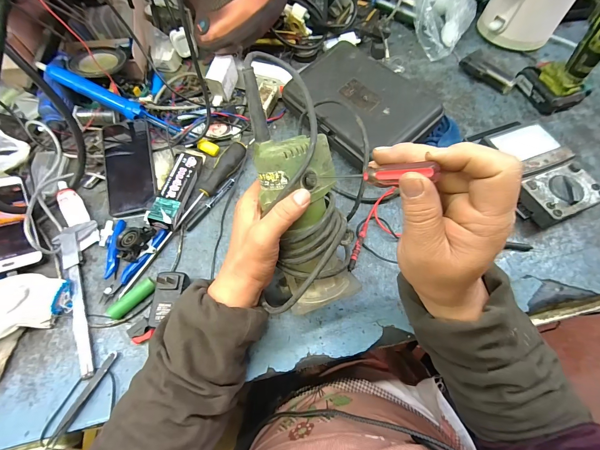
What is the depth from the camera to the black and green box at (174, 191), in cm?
44.7
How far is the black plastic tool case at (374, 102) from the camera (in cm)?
46.4
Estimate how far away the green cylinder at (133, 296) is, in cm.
38.0
